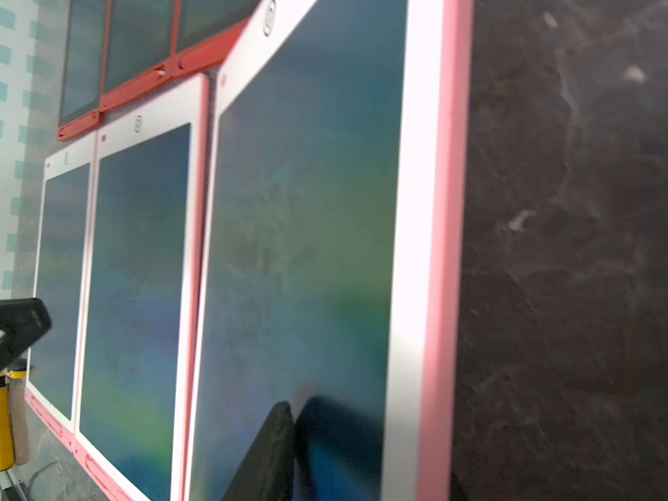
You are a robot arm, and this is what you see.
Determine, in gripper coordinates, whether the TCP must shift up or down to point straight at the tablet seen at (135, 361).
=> The gripper should go down.
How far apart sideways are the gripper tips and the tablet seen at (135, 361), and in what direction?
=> It comes to 6.1 inches left.
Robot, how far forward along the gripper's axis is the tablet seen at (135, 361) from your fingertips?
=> Still 4.8 inches.
